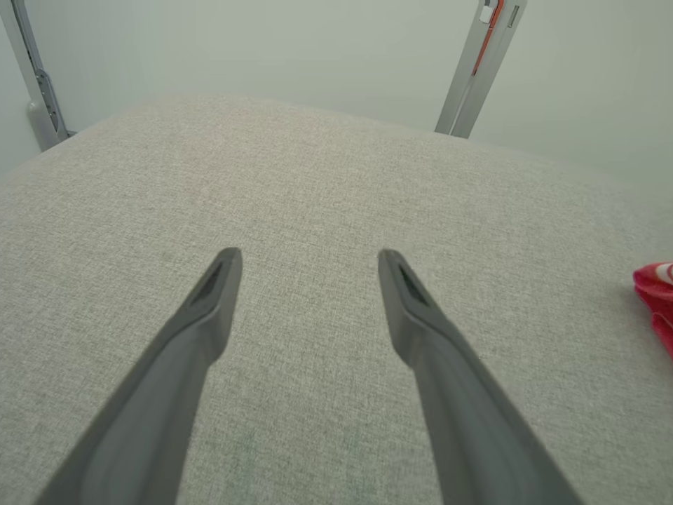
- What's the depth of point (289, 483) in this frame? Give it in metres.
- Somewhere near 0.147 m.
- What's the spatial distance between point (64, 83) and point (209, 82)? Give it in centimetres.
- roughly 41.4 cm
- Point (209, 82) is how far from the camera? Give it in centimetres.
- Looks like 74.7 cm.
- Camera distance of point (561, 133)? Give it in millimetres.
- 730 mm.
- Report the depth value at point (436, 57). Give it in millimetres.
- Maybe 668 mm.
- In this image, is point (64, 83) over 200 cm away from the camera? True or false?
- False.
